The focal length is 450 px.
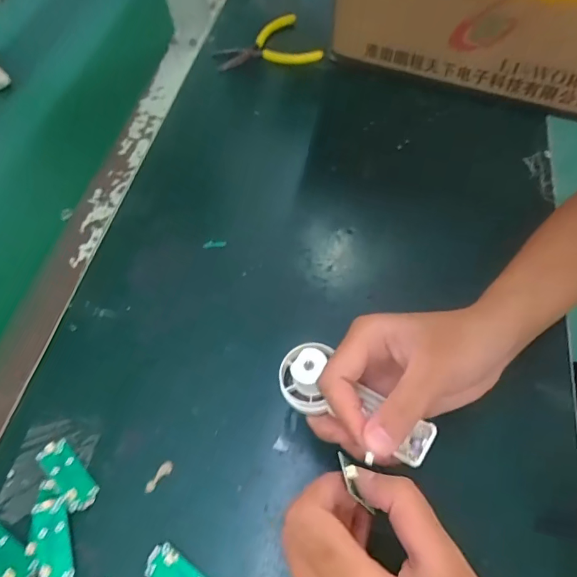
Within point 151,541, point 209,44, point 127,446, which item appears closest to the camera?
point 151,541

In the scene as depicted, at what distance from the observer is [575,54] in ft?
1.317

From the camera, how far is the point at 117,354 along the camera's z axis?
1.148 ft

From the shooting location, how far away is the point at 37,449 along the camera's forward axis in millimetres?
319

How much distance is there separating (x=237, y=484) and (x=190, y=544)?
4.4 centimetres

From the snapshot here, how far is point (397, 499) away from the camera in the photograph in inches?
8.29

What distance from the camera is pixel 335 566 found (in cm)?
17.5

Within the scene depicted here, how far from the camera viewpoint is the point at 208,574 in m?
0.278

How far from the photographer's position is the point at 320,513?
7.38 inches

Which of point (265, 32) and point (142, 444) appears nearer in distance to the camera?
point (142, 444)

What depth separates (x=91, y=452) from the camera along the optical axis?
1.037ft

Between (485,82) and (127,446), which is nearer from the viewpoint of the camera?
(127,446)

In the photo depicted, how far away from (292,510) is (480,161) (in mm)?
418

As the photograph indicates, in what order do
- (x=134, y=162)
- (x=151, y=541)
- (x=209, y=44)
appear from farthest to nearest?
(x=209, y=44) > (x=134, y=162) > (x=151, y=541)

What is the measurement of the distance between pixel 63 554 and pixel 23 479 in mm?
60

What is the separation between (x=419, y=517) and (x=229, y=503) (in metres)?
0.142

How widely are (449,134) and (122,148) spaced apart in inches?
13.36

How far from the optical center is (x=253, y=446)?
31.5 cm

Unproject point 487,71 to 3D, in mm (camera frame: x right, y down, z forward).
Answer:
(200, -218, 450)

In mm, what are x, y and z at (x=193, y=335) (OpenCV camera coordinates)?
(-76, 38, 361)

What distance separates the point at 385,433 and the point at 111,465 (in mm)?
198

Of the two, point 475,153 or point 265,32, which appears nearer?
point 475,153

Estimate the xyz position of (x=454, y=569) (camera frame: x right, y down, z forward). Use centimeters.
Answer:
(7.0, 11.8, 19.1)
